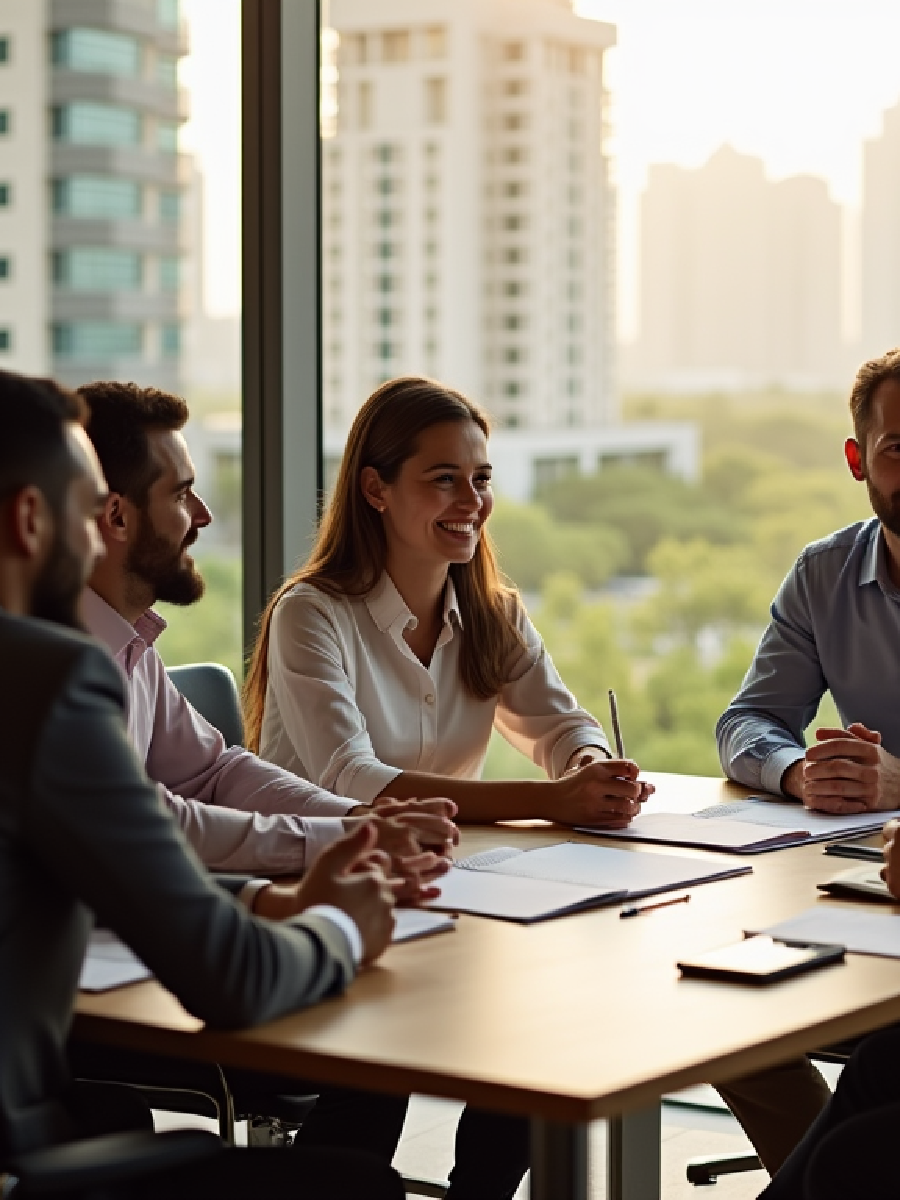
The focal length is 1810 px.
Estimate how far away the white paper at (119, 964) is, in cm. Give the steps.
Endpoints: (79, 977), (151, 977)
True size ≈ 7.6 cm
Apparent size = 151 - 79 = 72 px
Distance = focal length · true size / apparent size = 1810 · 7.6 / 72 = 191.1 cm
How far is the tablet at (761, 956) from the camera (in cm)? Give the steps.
Endpoints: (679, 961), (840, 961)
True size ≈ 16.8 cm
Apparent size = 840 - 679 = 161 px
Distance = focal length · true size / apparent size = 1810 · 16.8 / 161 = 188.9 cm
